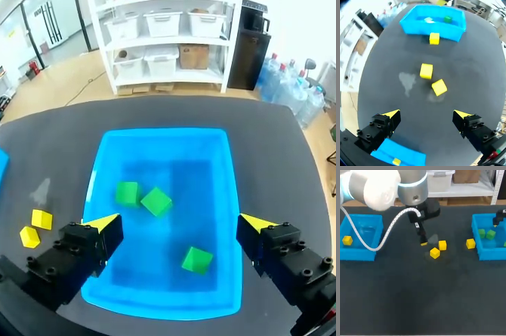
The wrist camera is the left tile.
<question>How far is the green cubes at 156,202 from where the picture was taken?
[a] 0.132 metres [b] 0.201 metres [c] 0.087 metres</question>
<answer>b</answer>
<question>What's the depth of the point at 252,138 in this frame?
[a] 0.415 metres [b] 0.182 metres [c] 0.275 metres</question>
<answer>c</answer>
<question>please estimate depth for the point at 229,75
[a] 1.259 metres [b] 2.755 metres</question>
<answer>a</answer>
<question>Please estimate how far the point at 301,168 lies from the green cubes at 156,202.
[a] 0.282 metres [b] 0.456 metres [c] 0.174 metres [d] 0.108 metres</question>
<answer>a</answer>
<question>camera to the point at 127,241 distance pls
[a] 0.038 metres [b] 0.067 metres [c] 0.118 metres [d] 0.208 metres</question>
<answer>d</answer>
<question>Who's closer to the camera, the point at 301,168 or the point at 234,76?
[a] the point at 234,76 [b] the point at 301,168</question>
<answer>b</answer>
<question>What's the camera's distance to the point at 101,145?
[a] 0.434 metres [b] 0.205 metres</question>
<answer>b</answer>
